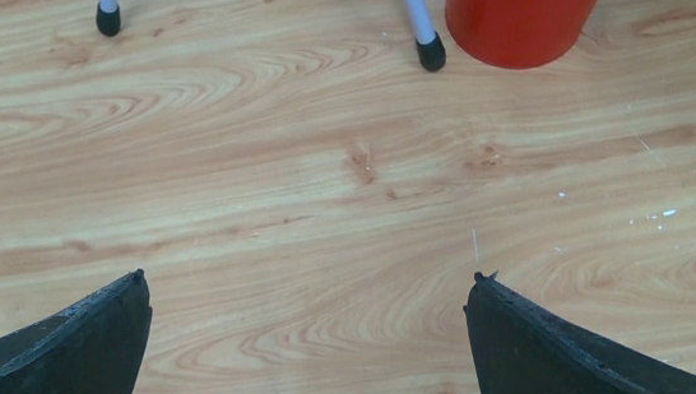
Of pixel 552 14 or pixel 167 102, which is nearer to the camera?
pixel 552 14

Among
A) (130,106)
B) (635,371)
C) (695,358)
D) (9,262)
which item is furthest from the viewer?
(130,106)

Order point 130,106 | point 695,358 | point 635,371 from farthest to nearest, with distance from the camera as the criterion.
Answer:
point 130,106 → point 695,358 → point 635,371

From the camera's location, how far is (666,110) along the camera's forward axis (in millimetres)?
414

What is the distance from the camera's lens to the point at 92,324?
105 mm

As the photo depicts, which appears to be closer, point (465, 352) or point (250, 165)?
point (465, 352)

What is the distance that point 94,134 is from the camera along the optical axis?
420 mm

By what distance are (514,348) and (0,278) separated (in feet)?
1.264

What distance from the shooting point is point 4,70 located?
1.464ft

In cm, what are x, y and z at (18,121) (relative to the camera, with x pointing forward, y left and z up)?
(42.6, 26.5, 6.0)

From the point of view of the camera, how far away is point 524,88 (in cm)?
42.5

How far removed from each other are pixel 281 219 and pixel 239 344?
0.091 metres

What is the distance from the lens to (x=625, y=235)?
0.378 meters

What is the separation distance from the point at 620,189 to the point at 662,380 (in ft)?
1.110

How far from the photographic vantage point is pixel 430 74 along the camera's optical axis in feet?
1.420

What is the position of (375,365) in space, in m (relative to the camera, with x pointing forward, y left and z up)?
(0.347, -0.017, -0.107)

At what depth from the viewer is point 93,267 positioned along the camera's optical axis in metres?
0.377

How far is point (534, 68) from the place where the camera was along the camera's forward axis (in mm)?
432

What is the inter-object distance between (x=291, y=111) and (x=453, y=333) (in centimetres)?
20.1

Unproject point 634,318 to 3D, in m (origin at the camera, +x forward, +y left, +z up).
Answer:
(0.356, -0.181, -0.077)

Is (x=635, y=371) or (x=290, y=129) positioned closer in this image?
(x=635, y=371)

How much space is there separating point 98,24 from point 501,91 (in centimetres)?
32.6

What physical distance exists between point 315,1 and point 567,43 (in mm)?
200
